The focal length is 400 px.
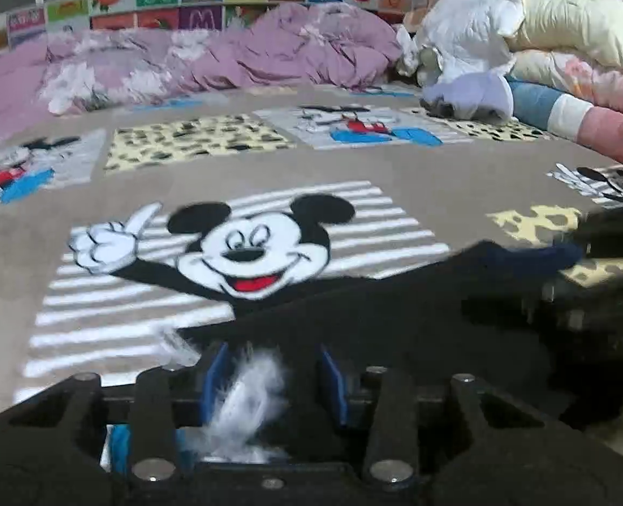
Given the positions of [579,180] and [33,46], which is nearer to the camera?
[579,180]

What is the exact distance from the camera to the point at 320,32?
127.4 centimetres

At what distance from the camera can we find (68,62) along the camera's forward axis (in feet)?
3.20

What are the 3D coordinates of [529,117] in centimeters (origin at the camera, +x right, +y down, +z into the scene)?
(52.5, -31.9, 81.8)

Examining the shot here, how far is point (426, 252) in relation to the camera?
0.964 ft

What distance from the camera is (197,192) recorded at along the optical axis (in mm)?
395

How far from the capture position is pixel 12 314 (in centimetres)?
20.9

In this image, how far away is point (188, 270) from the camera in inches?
10.46

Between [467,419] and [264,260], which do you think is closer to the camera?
[467,419]

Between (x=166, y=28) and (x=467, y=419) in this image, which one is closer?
(x=467, y=419)

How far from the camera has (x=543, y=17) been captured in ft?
2.32

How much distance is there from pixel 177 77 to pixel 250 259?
0.99 metres

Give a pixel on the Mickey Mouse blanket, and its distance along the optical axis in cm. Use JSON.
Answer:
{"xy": [250, 257], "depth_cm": 28.2}

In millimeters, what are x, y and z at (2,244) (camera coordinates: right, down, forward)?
(-286, -9, 294)

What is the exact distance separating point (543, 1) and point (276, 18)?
3.192 feet

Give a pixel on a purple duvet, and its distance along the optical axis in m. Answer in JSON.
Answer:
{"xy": [190, 57], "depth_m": 1.096}

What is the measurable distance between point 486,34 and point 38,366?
43.52 inches

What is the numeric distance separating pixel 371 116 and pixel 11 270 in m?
0.67

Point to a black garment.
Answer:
[405, 322]

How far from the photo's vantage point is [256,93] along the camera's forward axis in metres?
1.04
